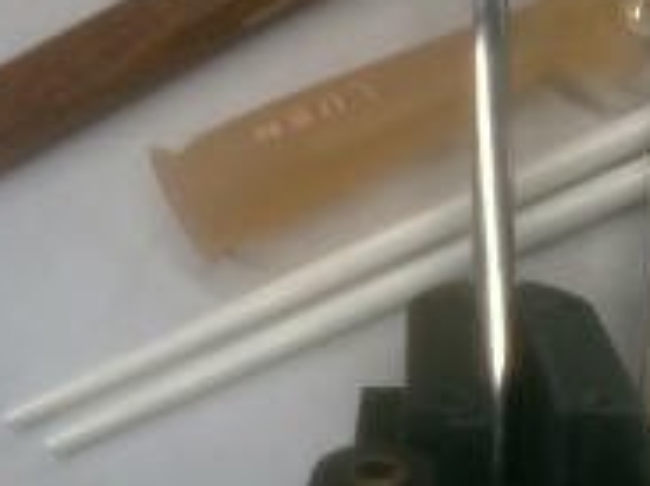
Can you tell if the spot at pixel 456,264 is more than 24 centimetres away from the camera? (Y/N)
N
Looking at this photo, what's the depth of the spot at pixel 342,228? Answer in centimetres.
13.2 centimetres
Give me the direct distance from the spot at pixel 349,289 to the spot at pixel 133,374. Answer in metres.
0.039 metres
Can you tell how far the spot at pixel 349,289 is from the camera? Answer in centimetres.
12.8 centimetres
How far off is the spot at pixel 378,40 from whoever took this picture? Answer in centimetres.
14.4 centimetres
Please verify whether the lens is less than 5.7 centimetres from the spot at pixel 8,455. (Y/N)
N
